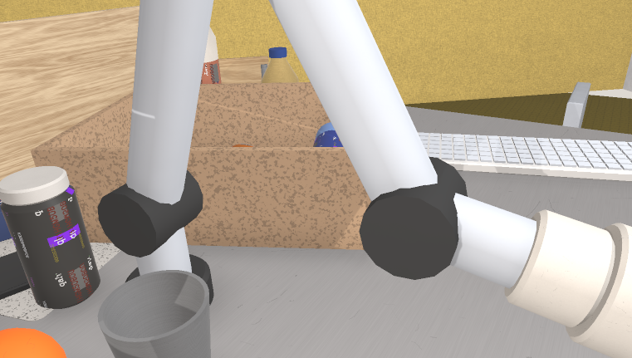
What's the camera's distance to pixel <338, 7>, in cm? -> 26.0cm
Please identify which of pixel <109, 20> and the jar at <49, 236> is nearest the camera. -> the jar at <49, 236>
Along the viewing direction, how far away is the keyboard at <546, 156>, in cm? -> 70.1cm
What distance is pixel <551, 175> from the camera at, in cm? -> 67.4cm
